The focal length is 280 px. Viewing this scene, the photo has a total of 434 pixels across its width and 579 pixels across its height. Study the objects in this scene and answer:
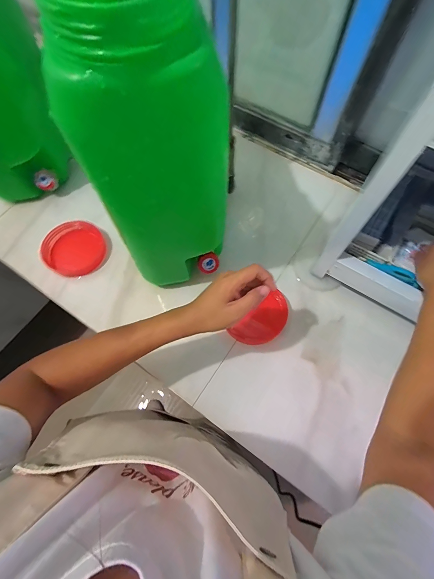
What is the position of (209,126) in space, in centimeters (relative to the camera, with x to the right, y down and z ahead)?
(-0.7, -15.8, 27.1)

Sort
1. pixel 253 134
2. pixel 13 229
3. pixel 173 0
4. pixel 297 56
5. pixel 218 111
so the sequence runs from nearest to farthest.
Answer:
pixel 173 0 → pixel 218 111 → pixel 297 56 → pixel 13 229 → pixel 253 134

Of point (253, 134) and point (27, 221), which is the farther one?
point (253, 134)

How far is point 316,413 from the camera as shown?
0.46 m

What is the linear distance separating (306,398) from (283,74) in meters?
0.63

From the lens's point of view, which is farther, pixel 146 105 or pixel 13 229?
pixel 13 229

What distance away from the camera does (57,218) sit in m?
0.63

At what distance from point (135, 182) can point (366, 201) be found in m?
0.29

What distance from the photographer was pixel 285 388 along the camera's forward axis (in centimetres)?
49.4

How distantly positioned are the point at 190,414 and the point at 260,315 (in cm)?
30.1

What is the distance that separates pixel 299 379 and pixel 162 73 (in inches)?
18.44

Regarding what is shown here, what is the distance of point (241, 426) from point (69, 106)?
1.595ft

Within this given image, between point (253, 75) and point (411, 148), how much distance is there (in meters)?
0.43

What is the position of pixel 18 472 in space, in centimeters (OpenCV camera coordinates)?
(-14.8, 13.6, 20.8)

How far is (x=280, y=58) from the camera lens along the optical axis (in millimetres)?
550

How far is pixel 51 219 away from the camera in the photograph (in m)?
0.63

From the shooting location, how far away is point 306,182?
25.47 inches

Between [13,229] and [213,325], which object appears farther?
[13,229]

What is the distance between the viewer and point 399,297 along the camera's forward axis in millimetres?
492

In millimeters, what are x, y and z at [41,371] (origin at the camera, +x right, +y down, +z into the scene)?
(-207, 96, 330)

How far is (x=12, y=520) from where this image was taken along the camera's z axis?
17.9 centimetres

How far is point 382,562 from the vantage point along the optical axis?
0.619 feet

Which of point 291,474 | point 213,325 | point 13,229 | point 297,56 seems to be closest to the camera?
point 213,325
